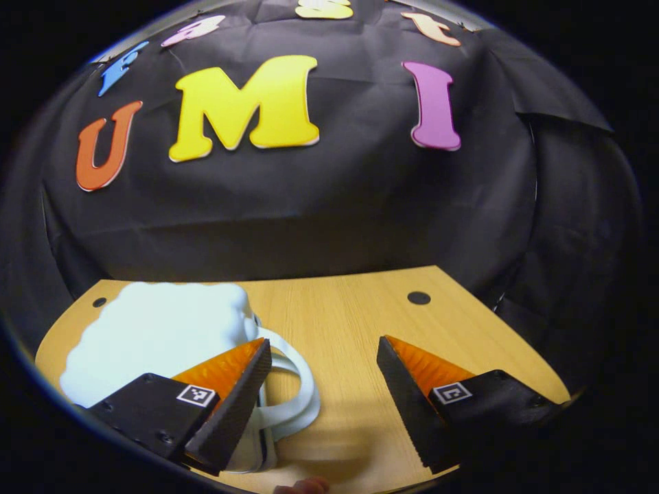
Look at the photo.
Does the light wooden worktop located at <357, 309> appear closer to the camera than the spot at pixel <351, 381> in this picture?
No

